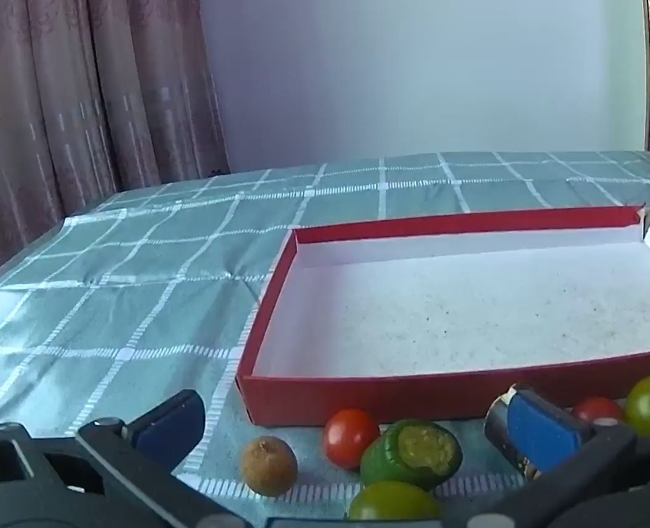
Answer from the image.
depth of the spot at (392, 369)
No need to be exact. 25 cm.
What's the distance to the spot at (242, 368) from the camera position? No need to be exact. 22 cm.
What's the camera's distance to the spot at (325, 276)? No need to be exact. 36 cm.
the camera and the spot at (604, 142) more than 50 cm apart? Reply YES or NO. YES.
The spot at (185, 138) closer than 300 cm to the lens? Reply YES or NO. YES.
